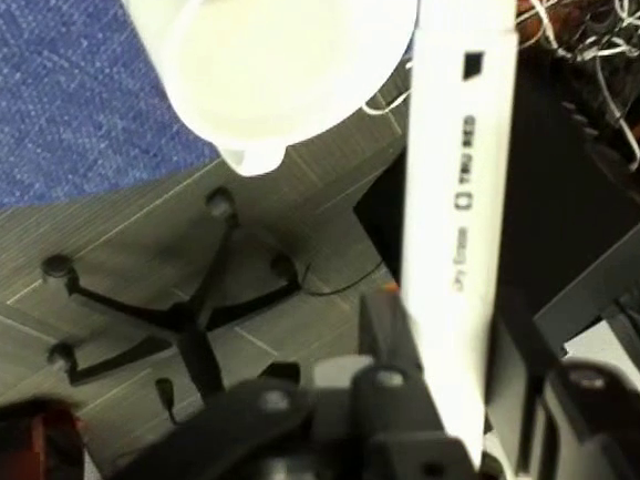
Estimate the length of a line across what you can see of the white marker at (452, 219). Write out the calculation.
Real span ≈ 1.8 cm
Edges: (404, 216), (502, 224)
Apparent span = √((502 − 404)² + (224 − 216)²) = 98 px
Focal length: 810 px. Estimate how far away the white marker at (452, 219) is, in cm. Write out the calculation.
Distance = focal length × real span / apparent span = 810 × 1.8 / 98 = 14.9 cm
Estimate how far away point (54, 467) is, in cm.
209.5
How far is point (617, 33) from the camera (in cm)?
175.8
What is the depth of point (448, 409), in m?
0.160
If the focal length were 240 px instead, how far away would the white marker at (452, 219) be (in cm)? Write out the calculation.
Distance = focal length × real span / apparent span = 240 × 1.8 / 98 = 4.4 cm
